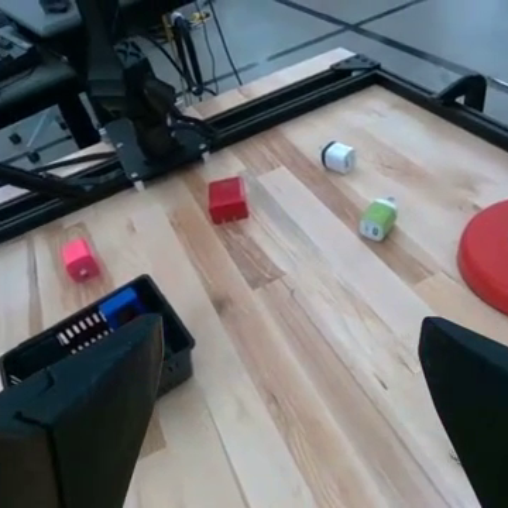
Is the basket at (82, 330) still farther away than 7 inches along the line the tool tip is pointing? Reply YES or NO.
YES

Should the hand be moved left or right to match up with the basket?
Left

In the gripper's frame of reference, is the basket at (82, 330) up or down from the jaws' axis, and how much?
Down 6.4 inches

